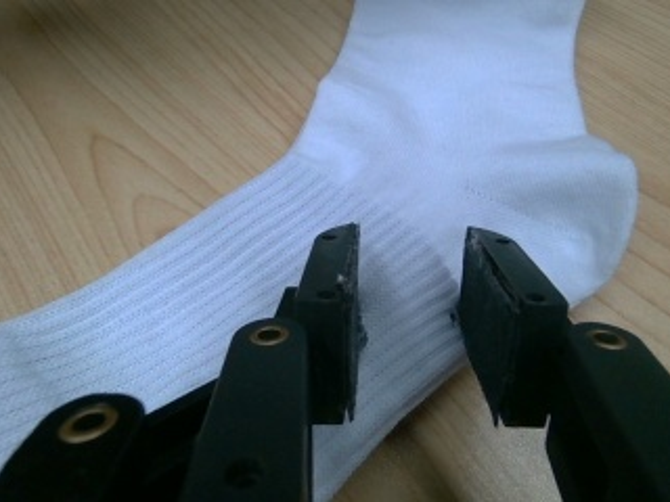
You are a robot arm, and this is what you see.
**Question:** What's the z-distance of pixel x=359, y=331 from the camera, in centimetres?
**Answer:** about 8.8 cm

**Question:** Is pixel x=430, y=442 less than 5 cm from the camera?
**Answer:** no

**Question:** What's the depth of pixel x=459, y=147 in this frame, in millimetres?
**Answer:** about 130 mm

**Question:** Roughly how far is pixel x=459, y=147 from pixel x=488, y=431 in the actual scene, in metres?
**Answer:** about 0.077 m

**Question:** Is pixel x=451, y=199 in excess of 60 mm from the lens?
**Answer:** yes

